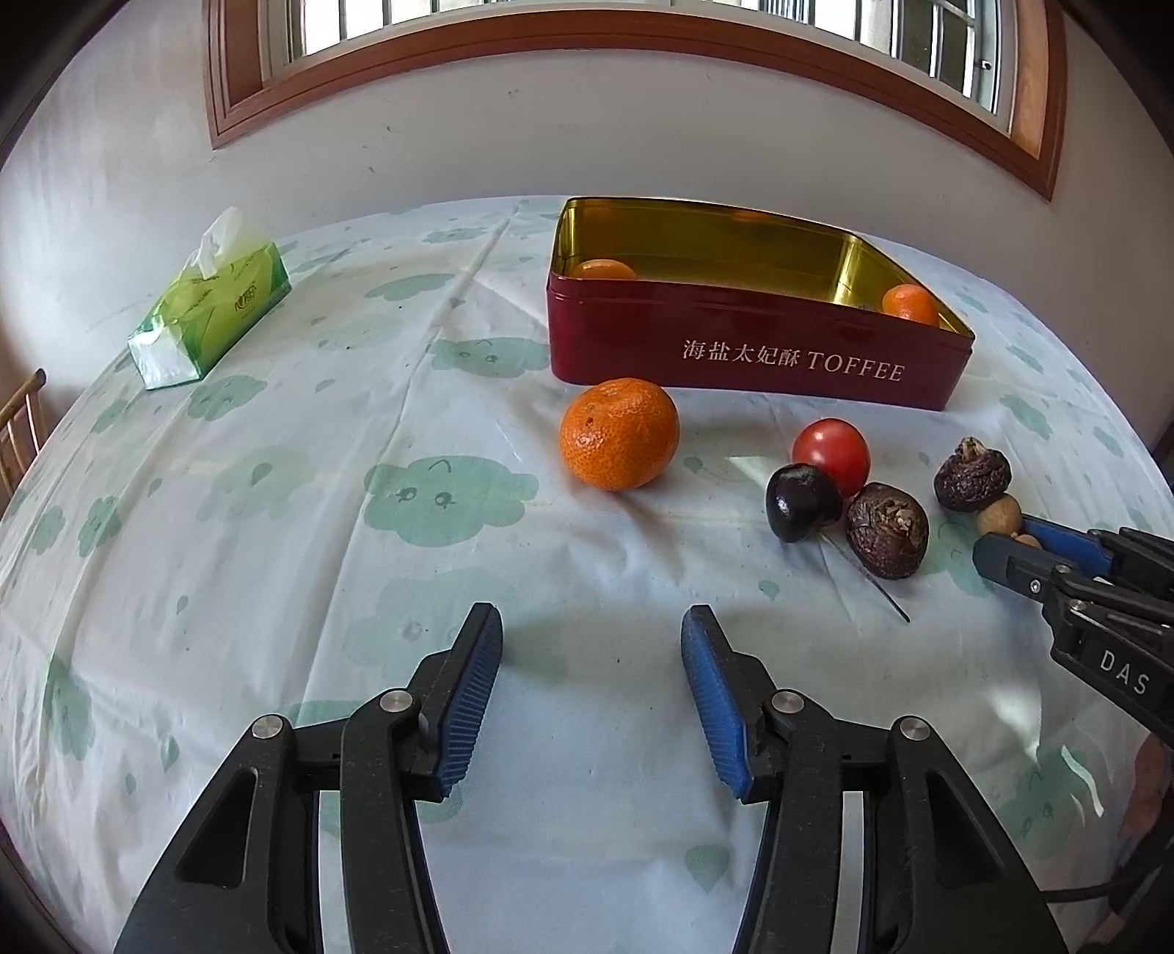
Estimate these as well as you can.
### If the image is cropped to the columns between its left edge and the red tomato located at column 829, row 445's center, is the green tissue pack's center inside the crop?
Yes

### If this photo were mirrored left-to-right, would the green tissue pack appear on the left or right of the large orange mandarin located at column 621, row 428?
Right

### Which wording, farther from or closer to, turns 'the green tissue pack is ___ the lens than the large orange mandarin located at column 621, row 428' into an incorrect statement?
Closer to

